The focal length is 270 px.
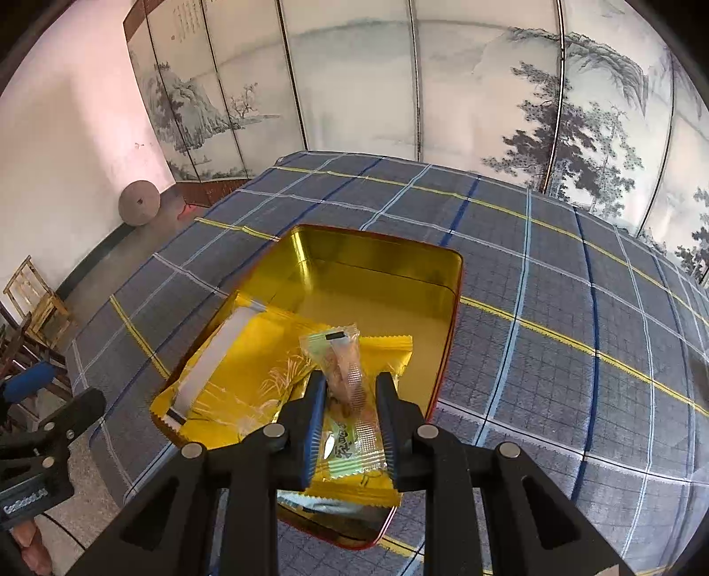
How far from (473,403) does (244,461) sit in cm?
17.6

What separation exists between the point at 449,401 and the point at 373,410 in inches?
3.98

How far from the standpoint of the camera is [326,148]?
1027mm

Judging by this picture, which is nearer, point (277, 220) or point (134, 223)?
point (277, 220)

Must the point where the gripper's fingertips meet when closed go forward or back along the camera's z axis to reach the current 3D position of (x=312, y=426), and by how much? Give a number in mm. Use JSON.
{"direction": "back", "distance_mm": 45}

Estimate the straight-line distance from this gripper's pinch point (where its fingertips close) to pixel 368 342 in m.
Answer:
0.04

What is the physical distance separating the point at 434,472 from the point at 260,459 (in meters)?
0.05

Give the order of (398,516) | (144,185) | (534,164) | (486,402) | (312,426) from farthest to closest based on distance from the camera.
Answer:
(144,185) → (534,164) → (486,402) → (398,516) → (312,426)

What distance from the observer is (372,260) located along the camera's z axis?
0.895 ft

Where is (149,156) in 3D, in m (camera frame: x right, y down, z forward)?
(-2.065, -1.550, 1.923)

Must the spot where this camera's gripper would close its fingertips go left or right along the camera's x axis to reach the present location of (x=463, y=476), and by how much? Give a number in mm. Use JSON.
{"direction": "right", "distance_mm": 28}

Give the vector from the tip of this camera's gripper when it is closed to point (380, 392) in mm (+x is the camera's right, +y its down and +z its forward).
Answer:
(11, -3, -26)

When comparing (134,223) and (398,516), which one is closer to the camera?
(398,516)

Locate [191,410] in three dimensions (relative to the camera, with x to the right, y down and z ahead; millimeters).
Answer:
(-82, 54, 116)

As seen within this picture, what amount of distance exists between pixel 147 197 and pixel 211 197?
1.10 meters

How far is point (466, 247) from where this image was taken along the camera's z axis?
30.2cm

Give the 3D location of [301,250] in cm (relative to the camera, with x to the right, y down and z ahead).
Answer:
(-5.3, -6.1, 29.2)

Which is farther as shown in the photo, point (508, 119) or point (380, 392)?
point (508, 119)

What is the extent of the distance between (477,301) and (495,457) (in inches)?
8.16

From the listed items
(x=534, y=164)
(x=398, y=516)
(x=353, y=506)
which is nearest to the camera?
(x=353, y=506)

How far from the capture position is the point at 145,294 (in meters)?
0.32

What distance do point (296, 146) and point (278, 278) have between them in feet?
3.55

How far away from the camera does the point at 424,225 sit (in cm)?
33.9

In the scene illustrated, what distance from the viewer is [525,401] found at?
0.18 m

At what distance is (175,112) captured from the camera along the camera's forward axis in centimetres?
111.7

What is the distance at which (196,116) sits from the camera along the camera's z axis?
1.12m

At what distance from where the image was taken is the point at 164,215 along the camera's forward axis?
208.1 centimetres
